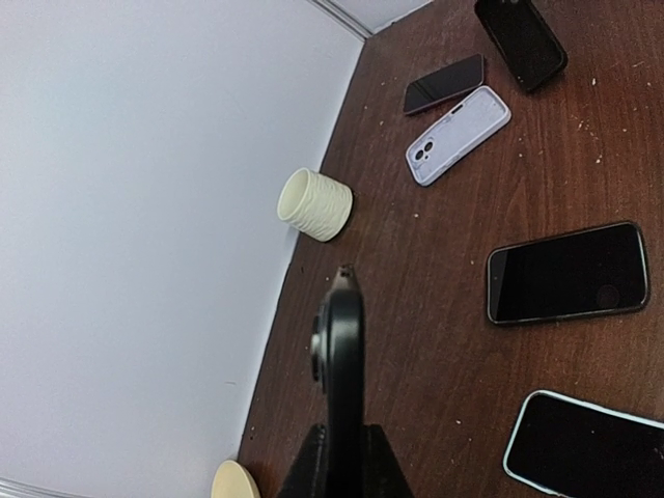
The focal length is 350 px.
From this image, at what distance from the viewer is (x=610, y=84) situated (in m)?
0.257

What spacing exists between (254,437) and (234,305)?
24.5cm

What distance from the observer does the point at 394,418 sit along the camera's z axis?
35.3 cm

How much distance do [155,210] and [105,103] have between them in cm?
21.9

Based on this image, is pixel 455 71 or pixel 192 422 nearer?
pixel 455 71

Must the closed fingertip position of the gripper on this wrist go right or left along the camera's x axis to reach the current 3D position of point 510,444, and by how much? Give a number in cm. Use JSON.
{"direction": "right", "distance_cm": 13.8}

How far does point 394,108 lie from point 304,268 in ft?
1.038

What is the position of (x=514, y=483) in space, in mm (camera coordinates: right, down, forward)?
(145, 188, 228)

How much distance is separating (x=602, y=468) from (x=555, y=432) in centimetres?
5.0

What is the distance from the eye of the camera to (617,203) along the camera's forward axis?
0.235 m

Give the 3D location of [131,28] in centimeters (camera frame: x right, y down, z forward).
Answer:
(-39.7, -43.8, 47.7)

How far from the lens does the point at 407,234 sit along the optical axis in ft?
1.428

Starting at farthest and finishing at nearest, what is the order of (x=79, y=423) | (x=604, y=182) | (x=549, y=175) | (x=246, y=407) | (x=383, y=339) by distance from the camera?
(x=246, y=407) > (x=79, y=423) > (x=383, y=339) > (x=549, y=175) > (x=604, y=182)

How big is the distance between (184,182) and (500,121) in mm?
508

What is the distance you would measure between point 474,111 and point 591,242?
23.8cm

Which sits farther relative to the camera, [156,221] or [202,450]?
[202,450]

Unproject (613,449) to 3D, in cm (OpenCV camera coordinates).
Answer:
(19.6, 13.6, 17.2)

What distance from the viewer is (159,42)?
1.683 feet

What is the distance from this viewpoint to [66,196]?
0.445 m

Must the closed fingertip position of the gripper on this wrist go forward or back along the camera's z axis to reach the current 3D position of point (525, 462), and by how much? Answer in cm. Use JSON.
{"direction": "forward", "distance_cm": 12.8}

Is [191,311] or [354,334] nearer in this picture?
[354,334]

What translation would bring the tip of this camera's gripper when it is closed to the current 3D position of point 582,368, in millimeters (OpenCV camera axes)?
(191, 33, 131)

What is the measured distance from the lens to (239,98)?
2.020 feet

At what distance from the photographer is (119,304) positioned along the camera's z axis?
50.2 centimetres

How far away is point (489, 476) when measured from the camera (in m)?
0.248

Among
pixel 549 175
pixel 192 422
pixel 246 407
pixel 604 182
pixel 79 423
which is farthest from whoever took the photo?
pixel 246 407

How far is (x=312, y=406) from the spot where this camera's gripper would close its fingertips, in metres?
0.404
